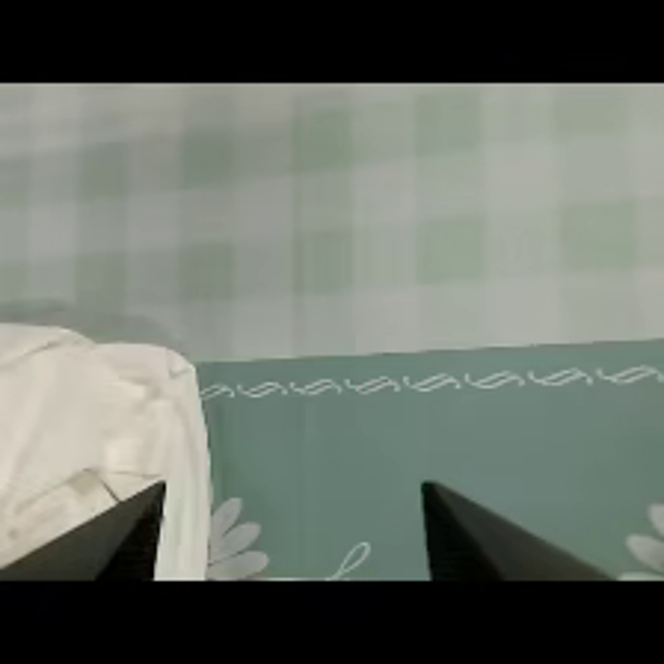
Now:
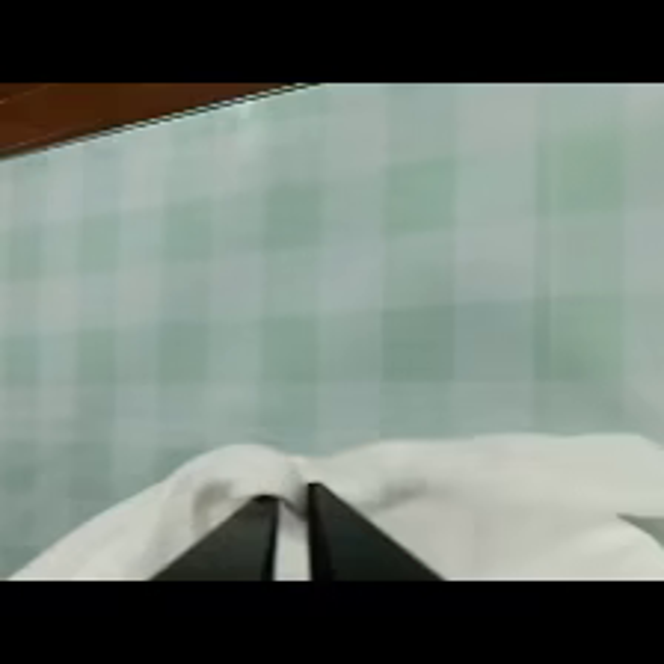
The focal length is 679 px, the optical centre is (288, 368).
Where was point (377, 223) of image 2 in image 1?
out of view
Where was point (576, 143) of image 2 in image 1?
out of view
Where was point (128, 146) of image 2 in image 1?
out of view
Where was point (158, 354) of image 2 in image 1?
out of view
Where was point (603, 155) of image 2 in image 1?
out of view
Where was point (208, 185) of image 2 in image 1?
out of view
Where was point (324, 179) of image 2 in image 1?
out of view
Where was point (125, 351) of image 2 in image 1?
out of view
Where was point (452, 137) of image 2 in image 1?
out of view
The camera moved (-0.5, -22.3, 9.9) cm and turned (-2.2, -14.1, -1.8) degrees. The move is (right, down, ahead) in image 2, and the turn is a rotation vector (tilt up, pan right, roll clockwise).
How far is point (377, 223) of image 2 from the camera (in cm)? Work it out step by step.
In image 1: out of view, so can't triangulate
Estimated depth: about 38.6 cm
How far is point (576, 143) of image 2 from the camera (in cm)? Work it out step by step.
In image 1: out of view, so can't triangulate
Estimated depth: about 33.6 cm
